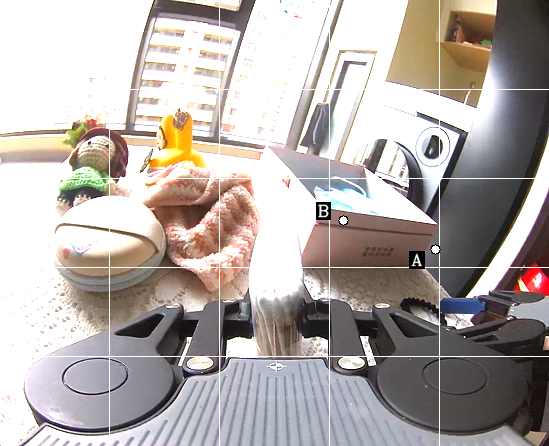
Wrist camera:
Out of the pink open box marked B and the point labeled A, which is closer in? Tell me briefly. The pink open box marked B, by the look of it.
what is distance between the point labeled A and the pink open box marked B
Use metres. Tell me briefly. The distance is about 0.958 m.
